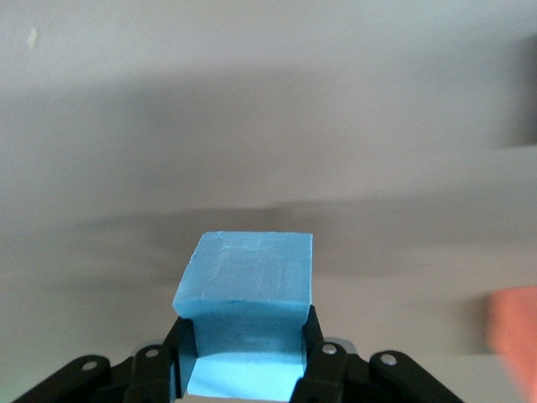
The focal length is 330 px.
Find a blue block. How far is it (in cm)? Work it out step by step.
Location: (245, 289)
Opposite edges: (178, 314), (306, 317)
Span in the image = √((306 - 178)² + (317 - 314)²) = 128 px
Physical span ≈ 5.5 cm
Depth = focal length × physical span / span in the image = 330 × 5.5 / 128 = 14.2 cm
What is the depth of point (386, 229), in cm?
23.1
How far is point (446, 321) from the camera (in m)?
0.260
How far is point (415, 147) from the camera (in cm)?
20.4
